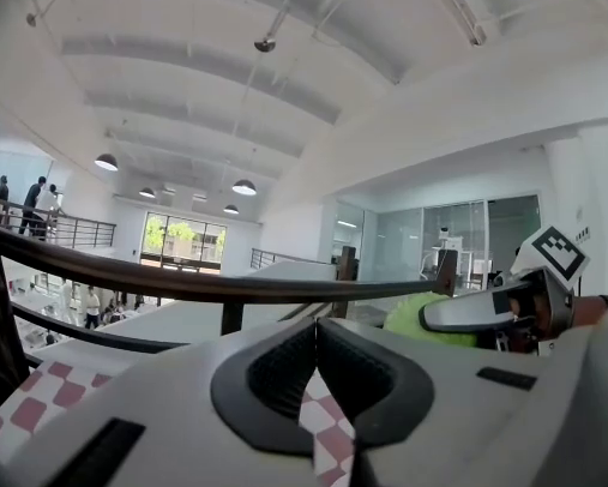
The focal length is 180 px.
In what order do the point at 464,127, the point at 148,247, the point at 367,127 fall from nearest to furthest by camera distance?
the point at 464,127, the point at 367,127, the point at 148,247

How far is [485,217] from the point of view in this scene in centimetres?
232.6

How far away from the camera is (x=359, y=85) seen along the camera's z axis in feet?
7.26

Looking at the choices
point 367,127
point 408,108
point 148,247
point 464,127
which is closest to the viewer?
point 464,127

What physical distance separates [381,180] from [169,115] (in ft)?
15.22

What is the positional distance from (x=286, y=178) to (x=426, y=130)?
13.507 feet

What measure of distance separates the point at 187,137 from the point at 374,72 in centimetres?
458.2

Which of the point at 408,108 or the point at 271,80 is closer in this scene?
the point at 408,108

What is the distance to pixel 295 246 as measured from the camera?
454.4cm

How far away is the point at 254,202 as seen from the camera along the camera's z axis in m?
6.97

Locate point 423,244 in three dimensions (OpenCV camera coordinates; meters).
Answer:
(2.595, 0.039, 3.468)

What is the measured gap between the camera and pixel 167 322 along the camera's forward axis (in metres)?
1.56

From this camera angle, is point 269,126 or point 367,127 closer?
point 367,127

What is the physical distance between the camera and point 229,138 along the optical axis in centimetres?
397.1

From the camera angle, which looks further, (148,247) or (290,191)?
(148,247)

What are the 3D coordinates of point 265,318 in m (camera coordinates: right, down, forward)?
(-0.452, 0.876, 2.037)

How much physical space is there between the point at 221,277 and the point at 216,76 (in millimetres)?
3580

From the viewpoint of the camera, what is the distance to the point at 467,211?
2638mm

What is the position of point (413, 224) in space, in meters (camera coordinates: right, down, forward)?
(2.491, -0.407, 3.714)

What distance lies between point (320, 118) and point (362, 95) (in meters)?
0.90

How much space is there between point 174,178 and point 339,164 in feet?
20.64

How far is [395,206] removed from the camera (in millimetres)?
3951

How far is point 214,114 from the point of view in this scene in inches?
128.25
